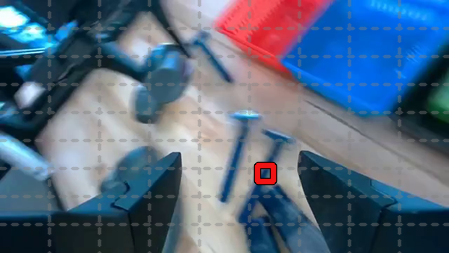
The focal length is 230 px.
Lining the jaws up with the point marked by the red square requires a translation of 38 mm to the right and 90 mm down.
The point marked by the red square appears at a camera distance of 268 mm.
